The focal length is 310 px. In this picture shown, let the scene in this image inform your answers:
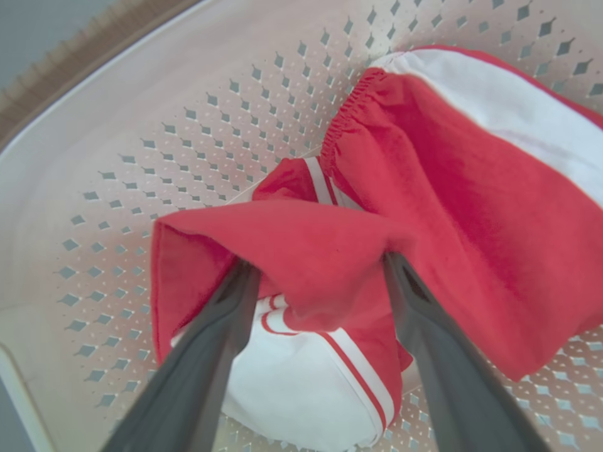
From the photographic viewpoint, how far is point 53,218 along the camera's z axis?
152 millimetres

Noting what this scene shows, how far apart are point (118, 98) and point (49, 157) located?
0.123ft

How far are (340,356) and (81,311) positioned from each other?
5.56 inches

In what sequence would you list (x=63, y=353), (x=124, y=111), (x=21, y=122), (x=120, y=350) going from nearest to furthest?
(x=21, y=122)
(x=124, y=111)
(x=63, y=353)
(x=120, y=350)

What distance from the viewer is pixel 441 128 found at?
0.437ft

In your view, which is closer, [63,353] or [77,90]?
[77,90]

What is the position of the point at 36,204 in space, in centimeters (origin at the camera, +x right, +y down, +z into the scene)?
(-11.6, -1.0, 14.2)

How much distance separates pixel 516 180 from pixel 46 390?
23.2cm

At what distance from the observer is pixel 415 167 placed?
0.461 feet

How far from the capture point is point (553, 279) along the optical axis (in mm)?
124

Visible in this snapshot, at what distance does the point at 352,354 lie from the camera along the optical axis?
15.9 cm

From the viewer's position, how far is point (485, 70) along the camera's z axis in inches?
4.86

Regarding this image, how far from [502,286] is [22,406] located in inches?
8.71

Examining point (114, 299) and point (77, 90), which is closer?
point (77, 90)

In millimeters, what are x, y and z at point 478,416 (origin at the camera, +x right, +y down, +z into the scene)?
(32, 35, 53)

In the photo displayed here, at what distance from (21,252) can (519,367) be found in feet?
0.781

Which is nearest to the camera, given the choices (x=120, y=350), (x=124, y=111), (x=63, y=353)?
(x=124, y=111)

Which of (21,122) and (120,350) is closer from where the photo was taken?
(21,122)

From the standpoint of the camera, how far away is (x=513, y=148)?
0.123m

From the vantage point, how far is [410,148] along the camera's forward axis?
0.141m

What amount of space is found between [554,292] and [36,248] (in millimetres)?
238

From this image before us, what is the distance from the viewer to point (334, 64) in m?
0.163

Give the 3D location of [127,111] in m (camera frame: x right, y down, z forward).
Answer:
(-0.072, -0.047, 0.131)
